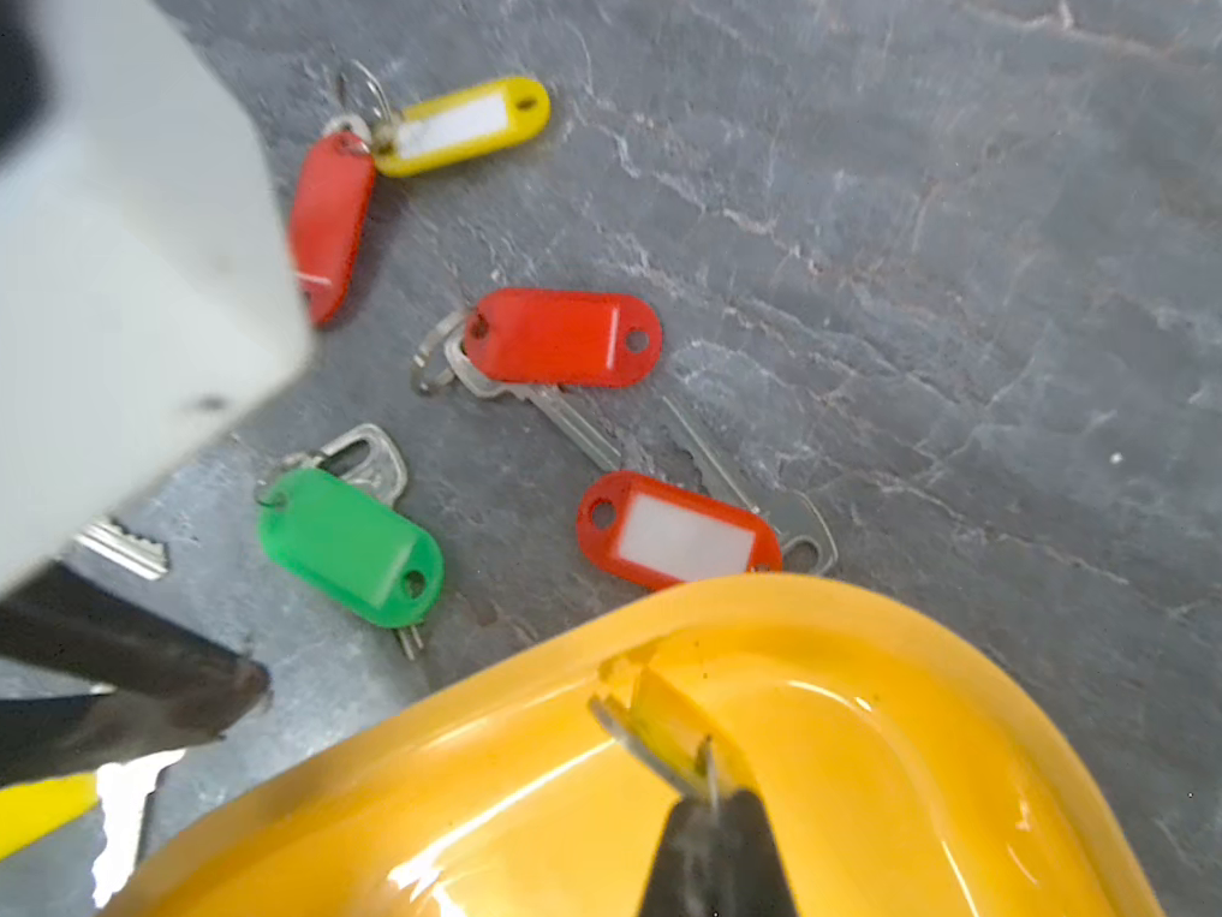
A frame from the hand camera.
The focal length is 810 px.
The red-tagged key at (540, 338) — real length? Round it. 5 centimeters
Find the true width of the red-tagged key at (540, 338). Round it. 2 centimeters
